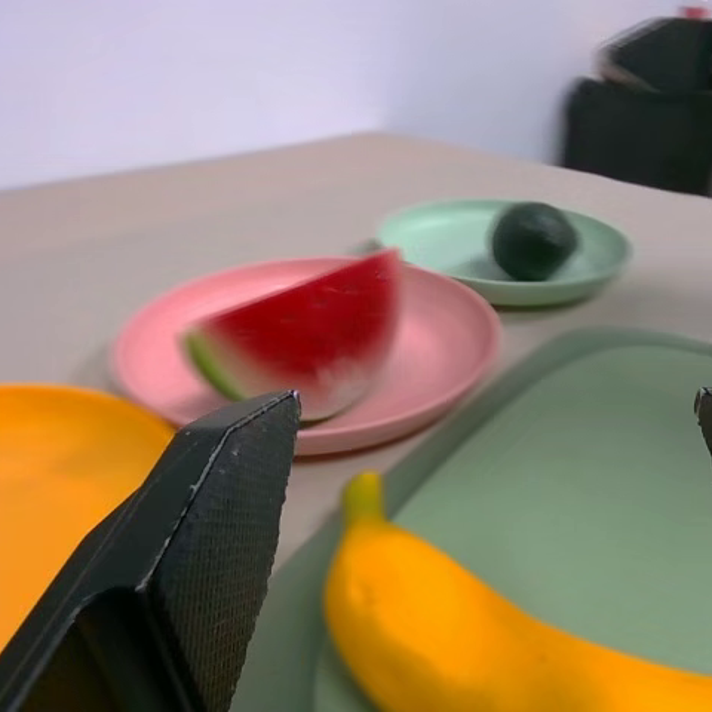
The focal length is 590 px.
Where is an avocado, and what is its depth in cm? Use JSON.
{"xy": [533, 241], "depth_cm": 39.5}
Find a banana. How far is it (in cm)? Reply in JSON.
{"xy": [424, 637], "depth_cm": 13.9}
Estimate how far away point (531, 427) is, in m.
0.267
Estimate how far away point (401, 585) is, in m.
0.150
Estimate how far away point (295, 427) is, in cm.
10.0
